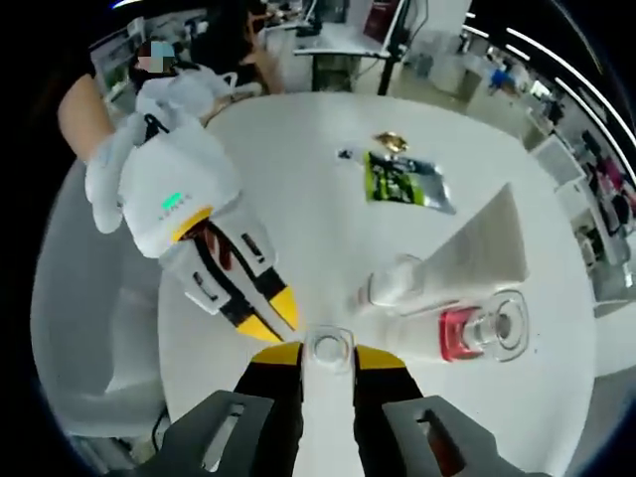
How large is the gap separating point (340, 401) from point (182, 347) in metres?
0.20

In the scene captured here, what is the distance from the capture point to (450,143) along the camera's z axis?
412 mm

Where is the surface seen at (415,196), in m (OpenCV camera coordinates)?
(0.136, -0.085, 0.313)

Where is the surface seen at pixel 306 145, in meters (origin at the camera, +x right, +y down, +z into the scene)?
(-0.045, -0.185, 0.344)

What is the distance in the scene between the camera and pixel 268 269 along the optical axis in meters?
0.16

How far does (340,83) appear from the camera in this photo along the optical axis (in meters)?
1.69

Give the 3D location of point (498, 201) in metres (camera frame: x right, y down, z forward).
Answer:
(0.093, -0.027, 0.088)

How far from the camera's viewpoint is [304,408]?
0.592 feet

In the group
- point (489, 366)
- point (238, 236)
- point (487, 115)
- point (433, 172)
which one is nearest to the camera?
point (238, 236)

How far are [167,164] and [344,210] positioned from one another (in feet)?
0.80

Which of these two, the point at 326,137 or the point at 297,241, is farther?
the point at 326,137

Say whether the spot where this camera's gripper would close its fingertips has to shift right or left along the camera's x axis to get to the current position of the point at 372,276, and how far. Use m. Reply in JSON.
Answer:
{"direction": "right", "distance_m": 0.021}

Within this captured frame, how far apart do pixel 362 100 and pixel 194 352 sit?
624 mm

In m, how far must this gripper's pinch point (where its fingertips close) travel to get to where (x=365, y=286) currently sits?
0.06

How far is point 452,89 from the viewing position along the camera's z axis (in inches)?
86.62

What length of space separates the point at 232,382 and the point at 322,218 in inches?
9.32

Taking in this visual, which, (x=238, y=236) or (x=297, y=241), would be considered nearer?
(x=238, y=236)

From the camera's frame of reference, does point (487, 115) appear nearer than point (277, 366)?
No

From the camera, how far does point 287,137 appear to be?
1.154 feet

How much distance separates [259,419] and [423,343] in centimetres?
12.7

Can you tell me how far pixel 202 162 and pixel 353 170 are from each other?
11.05 inches

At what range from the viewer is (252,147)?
33.4 cm

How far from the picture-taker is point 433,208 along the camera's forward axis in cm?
30.9

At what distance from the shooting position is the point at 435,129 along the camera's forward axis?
43.2 centimetres

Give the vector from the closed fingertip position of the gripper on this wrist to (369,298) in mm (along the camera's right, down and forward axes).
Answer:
(18, -16, 34)

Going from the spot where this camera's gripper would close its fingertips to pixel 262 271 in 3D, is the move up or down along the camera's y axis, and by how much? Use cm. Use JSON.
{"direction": "up", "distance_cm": 3.7}

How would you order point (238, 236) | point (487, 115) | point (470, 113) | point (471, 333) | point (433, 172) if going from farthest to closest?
1. point (470, 113)
2. point (487, 115)
3. point (433, 172)
4. point (238, 236)
5. point (471, 333)
